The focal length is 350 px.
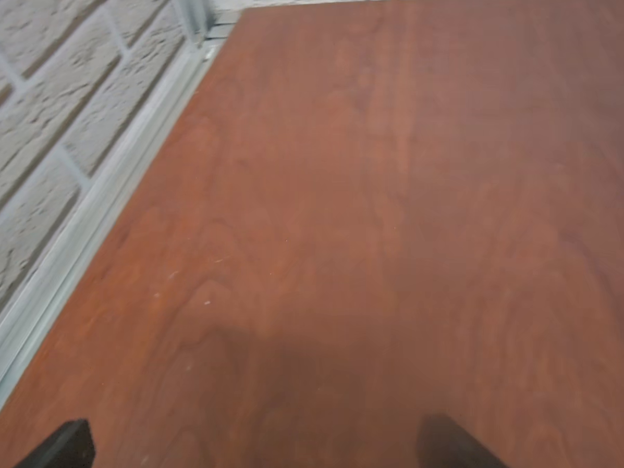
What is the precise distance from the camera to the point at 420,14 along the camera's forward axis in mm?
341

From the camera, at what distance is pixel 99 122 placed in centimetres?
29.4

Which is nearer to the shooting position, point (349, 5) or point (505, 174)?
point (505, 174)

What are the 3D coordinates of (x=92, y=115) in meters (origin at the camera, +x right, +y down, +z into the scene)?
(-0.197, -0.099, 0.286)

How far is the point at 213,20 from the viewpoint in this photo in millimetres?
412

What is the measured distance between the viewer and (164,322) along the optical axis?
7.49 inches

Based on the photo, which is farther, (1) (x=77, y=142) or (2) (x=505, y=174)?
(1) (x=77, y=142)

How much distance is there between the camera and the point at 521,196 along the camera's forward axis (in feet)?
0.724

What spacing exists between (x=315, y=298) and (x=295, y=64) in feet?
0.717

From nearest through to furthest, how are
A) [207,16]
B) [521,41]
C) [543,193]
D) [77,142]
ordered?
[543,193], [77,142], [521,41], [207,16]

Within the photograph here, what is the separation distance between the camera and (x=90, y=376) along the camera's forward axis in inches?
6.94

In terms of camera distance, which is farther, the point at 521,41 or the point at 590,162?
the point at 521,41

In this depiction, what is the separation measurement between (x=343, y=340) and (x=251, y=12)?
0.360 m

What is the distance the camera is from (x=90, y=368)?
17.9 cm

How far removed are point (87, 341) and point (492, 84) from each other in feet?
1.044

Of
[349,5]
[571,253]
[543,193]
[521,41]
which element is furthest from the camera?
[349,5]

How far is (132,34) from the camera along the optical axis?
31.9 centimetres

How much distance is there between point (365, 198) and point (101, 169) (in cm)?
24.4

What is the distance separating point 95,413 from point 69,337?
0.050 m

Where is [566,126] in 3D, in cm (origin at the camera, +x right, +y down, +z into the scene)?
(15.7, -6.4, 24.7)

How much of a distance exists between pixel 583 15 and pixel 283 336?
1.106ft

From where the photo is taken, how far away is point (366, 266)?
201mm

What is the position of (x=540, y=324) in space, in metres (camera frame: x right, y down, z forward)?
(0.103, 0.039, 0.180)
